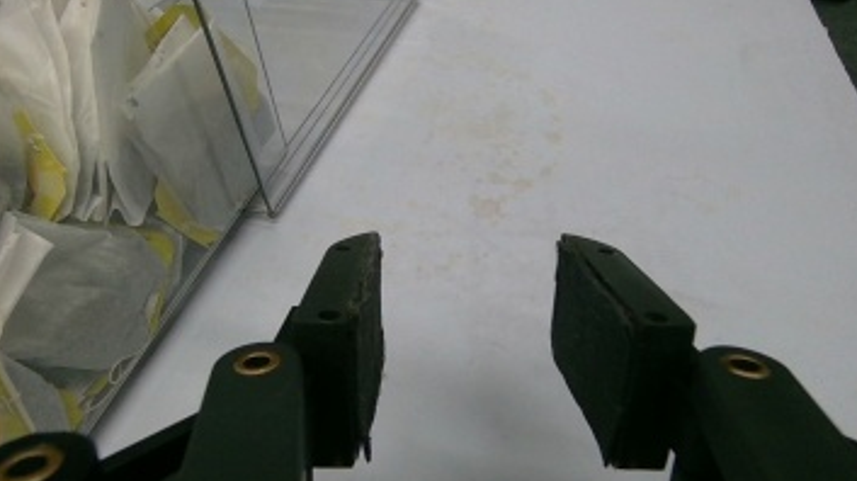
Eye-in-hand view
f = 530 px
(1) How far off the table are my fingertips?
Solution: Approx. 0.043 m.
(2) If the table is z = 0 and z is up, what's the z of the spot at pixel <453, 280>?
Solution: Approx. 0.000 m.
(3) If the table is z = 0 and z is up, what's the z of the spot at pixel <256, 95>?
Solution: Approx. 0.041 m.
